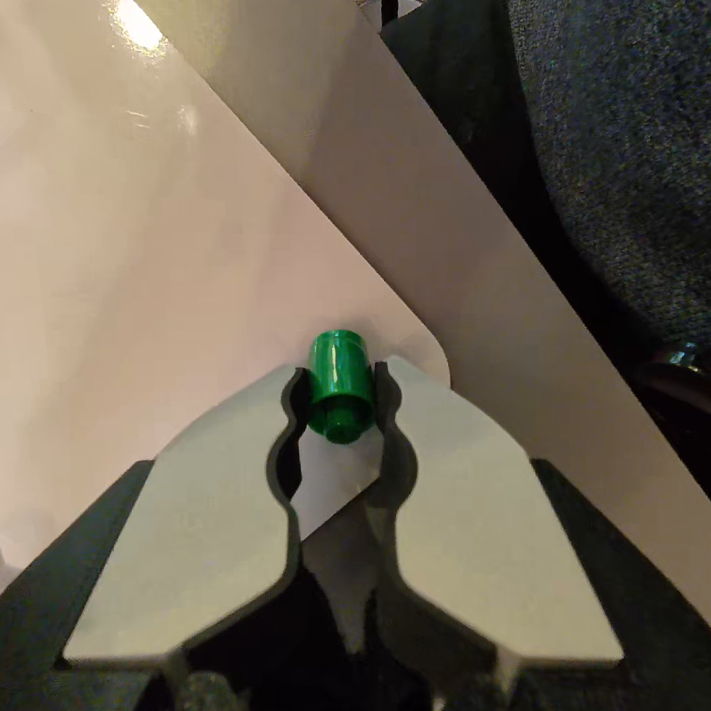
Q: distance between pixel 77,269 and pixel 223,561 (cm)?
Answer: around 12.4 centimetres
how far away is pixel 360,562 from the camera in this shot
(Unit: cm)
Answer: around 13.6 centimetres
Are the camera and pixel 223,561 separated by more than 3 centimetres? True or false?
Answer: true
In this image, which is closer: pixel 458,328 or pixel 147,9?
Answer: pixel 458,328
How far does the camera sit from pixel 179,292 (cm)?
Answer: around 15.6 centimetres
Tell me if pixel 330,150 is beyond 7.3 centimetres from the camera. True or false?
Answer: true
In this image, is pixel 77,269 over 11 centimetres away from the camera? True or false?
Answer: true
